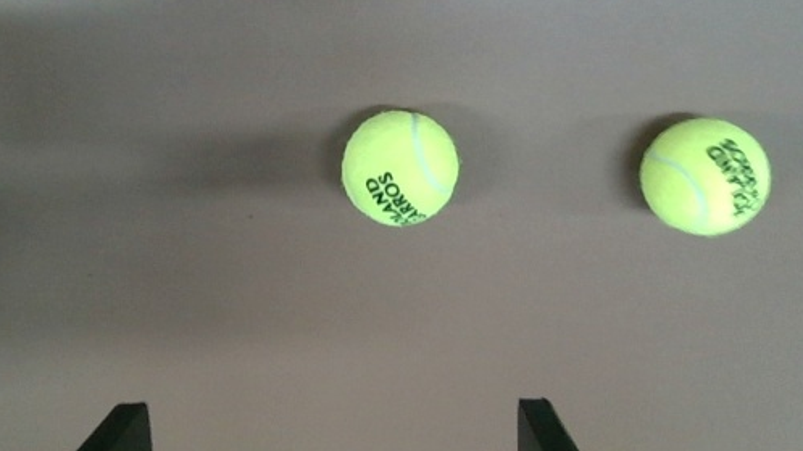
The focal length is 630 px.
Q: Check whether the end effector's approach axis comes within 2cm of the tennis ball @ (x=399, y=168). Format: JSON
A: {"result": false}
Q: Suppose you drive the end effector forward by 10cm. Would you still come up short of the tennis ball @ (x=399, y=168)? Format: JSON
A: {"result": true}
